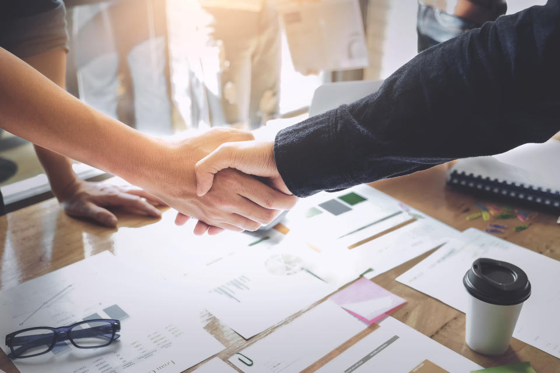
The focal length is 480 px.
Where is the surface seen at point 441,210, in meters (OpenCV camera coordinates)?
(0.38, 0.06, 1.13)

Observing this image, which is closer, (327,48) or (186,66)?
(327,48)

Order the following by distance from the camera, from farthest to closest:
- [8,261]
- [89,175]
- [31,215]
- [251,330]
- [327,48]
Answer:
[327,48]
[89,175]
[31,215]
[8,261]
[251,330]

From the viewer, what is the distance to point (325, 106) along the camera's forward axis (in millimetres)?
1224

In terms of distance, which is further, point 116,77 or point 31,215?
point 116,77

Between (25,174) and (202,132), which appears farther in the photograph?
(25,174)

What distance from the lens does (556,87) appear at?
65cm

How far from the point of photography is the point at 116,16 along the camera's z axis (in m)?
2.23

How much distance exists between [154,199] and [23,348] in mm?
500

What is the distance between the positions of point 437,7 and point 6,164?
85.4 inches

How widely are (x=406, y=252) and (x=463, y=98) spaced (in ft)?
1.20

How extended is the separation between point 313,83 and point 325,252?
1388 mm

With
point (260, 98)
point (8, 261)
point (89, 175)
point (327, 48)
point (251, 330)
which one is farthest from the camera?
point (260, 98)

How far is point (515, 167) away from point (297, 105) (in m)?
1.14

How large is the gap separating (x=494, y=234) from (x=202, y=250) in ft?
2.06

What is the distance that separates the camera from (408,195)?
3.93 feet

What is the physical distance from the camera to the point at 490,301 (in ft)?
2.23

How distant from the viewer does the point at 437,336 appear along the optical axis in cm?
75

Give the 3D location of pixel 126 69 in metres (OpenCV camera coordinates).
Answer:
(-0.78, -0.60, 2.44)

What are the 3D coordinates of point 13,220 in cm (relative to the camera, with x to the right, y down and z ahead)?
(-61, 8, 108)

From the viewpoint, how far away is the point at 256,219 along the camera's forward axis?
3.21 ft

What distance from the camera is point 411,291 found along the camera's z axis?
0.85 meters

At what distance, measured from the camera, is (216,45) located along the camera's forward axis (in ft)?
6.65
